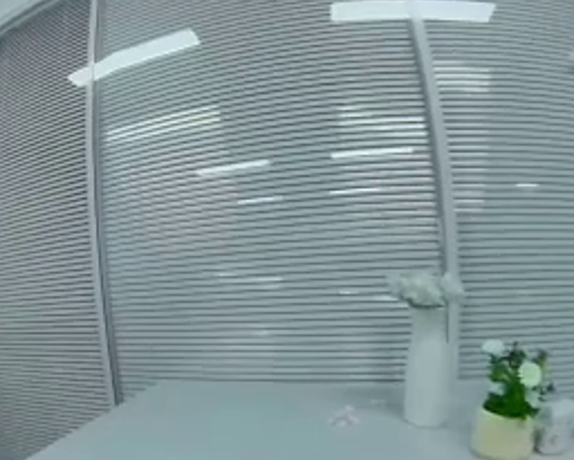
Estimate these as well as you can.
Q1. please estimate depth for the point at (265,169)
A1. Looks like 103.4 cm.

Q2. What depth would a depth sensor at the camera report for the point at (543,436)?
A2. The depth is 42.7 cm.

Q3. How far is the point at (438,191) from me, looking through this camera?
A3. Estimated at 96.5 cm.

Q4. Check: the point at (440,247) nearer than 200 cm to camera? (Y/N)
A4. Y.

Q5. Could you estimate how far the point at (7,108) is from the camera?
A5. 120.6 cm, roughly.

